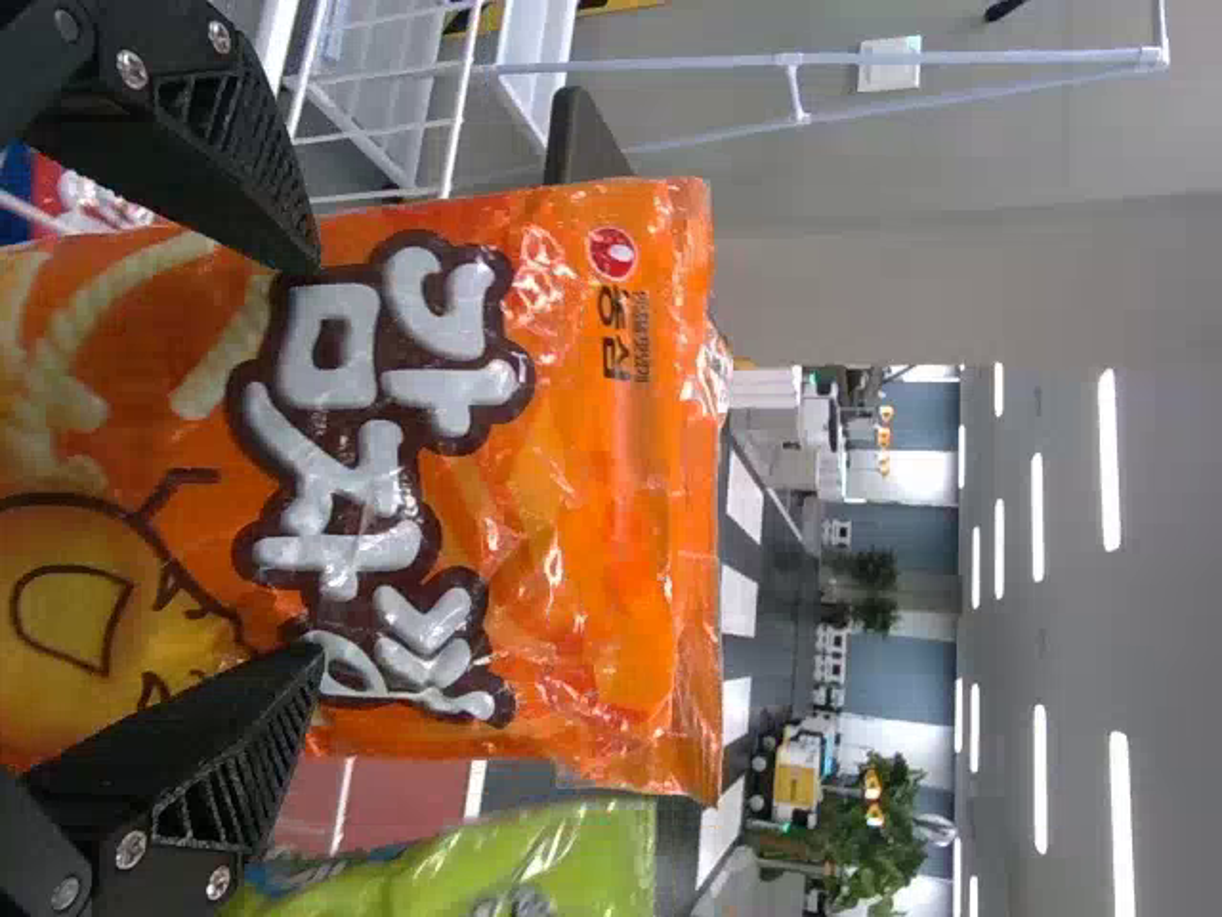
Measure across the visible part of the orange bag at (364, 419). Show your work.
Physical size: about 13.9 cm
Edge pixels: (364, 211), (364, 755)
Size in the image = 755 - 211 = 544 px
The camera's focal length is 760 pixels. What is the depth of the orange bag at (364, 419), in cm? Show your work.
Distance from the camera = focal length * physical size / size in the image = 760 * 13.9 / 544 = 19.4 cm
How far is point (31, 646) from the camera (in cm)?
17.3
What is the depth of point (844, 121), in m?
1.50
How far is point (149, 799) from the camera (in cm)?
9.9
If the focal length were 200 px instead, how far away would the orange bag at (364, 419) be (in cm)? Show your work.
Distance from the camera = focal length * physical size / size in the image = 200 * 13.9 / 544 = 5.1 cm
